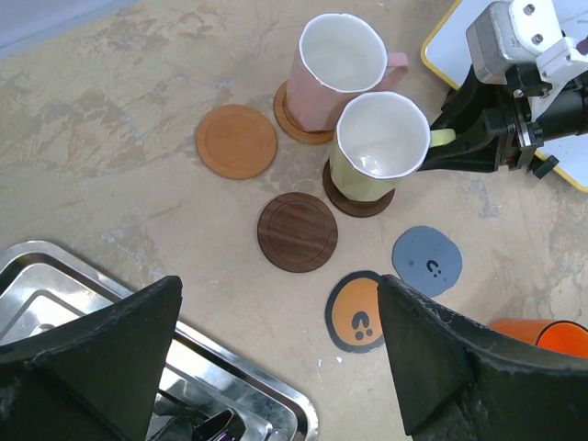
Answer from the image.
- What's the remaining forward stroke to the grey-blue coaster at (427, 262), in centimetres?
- Roughly 17.0 cm
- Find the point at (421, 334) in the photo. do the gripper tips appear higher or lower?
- Higher
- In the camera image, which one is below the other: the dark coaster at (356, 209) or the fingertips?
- The fingertips
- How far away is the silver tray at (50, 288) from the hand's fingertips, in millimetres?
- Roughly 301 mm
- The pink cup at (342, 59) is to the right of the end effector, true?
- Yes
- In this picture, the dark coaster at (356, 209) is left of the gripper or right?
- Right
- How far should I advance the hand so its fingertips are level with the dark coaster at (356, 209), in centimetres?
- Roughly 21.1 cm
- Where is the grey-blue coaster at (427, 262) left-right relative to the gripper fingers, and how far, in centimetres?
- 16.3 cm right
